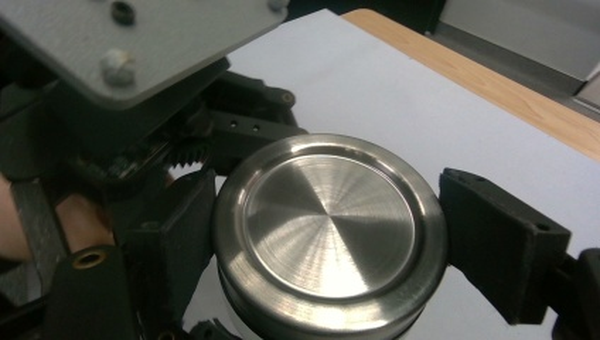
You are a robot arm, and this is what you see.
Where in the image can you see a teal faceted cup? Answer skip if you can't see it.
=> skip
